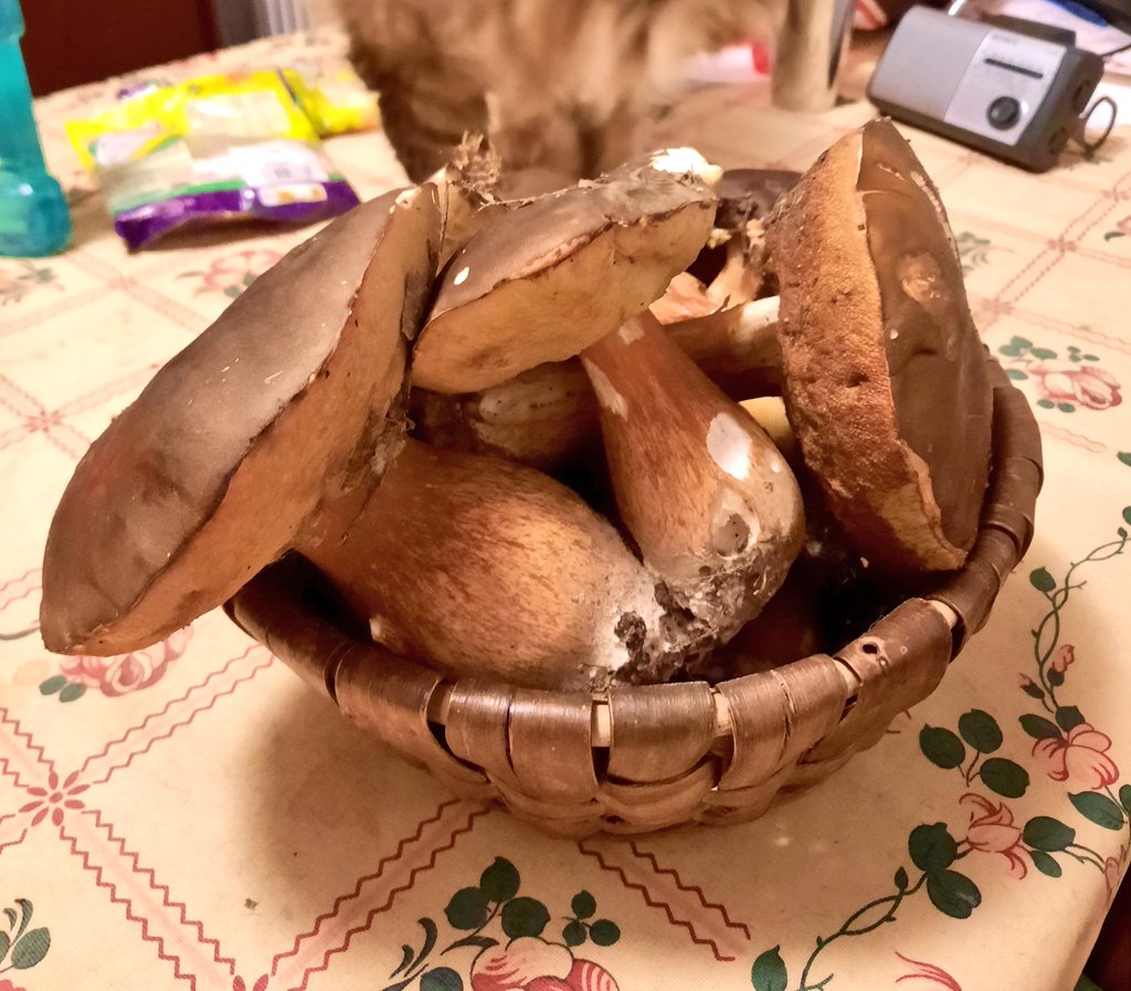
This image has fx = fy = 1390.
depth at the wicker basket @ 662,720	36 cm
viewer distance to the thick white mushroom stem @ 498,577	41 cm
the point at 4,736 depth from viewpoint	50 cm
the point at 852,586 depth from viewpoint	46 cm
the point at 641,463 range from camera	43 cm
